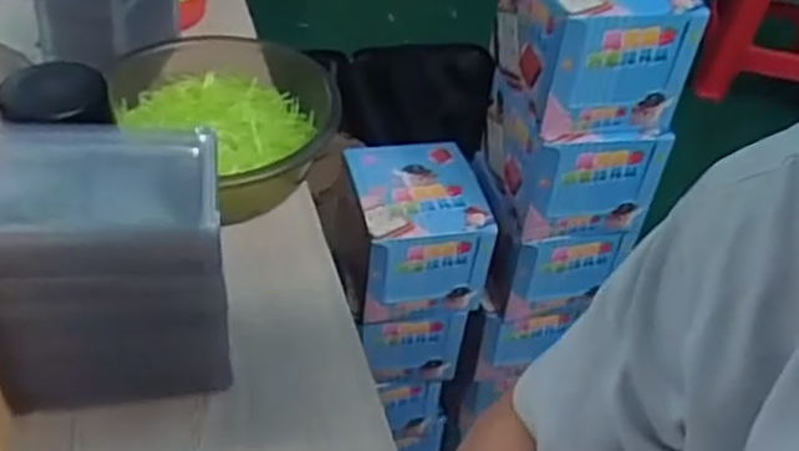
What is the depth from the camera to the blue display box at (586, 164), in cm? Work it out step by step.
Edge pixels: (491, 161), (667, 161)
True span across the line of sight ≈ 19.6 cm
Span in pixels = 667 − 491 = 176 px
Focal length ≈ 800 px
Depth = focal length × true span ÷ span in pixels = 800 × 19.6 ÷ 176 = 89.1 cm
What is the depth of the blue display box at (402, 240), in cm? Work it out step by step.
Edge pixels: (322, 228), (497, 228)
True span across the line of sight ≈ 20.8 cm
Span in pixels = 497 − 322 = 175 px
Depth = focal length × true span ÷ span in pixels = 800 × 20.8 ÷ 175 = 95.1 cm
